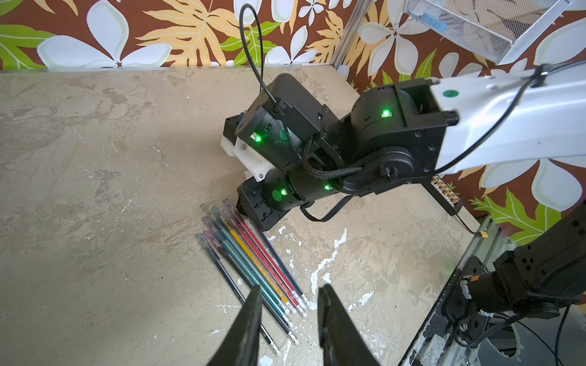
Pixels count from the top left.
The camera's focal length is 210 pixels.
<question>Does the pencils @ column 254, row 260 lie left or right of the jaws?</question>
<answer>My answer: left.</answer>
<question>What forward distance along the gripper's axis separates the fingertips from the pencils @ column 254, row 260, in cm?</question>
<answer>Around 17.1 cm to go.</answer>
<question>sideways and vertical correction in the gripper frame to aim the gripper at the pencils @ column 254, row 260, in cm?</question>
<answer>Shift 5.8 cm to the left and 16.0 cm down.</answer>
